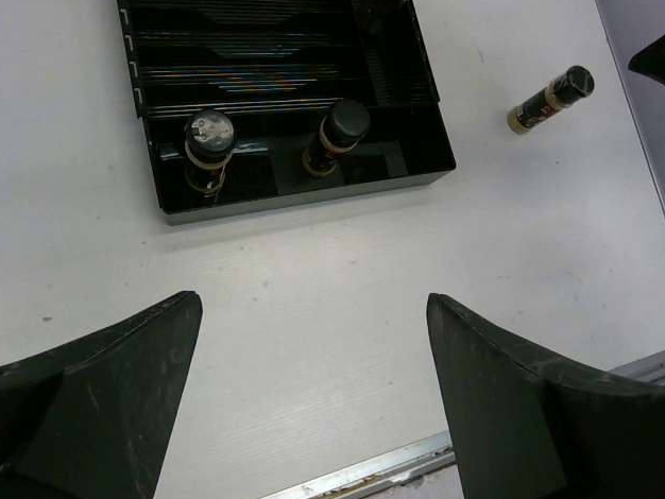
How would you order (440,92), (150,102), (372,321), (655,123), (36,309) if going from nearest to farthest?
(36,309) < (150,102) < (372,321) < (440,92) < (655,123)

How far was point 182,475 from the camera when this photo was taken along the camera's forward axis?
0.378 m

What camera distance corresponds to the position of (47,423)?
0.070 meters

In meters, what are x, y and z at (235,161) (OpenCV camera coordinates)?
(-0.104, -0.094, 0.447)

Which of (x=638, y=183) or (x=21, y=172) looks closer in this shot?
(x=21, y=172)

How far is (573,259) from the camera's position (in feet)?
1.909

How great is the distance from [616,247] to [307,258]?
0.472 meters

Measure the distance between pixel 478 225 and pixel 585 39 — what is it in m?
0.407

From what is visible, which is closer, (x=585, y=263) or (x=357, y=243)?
(x=357, y=243)

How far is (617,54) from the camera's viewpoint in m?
0.745

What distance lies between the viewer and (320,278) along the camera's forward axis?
0.456m

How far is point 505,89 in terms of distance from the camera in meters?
0.600

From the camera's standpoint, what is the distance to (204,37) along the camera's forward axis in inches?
17.37

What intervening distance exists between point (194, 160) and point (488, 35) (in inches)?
19.24

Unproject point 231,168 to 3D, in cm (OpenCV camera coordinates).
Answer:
(-10.8, -8.7, 44.4)

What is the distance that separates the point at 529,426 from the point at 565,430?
1.2cm

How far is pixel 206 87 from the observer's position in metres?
0.419
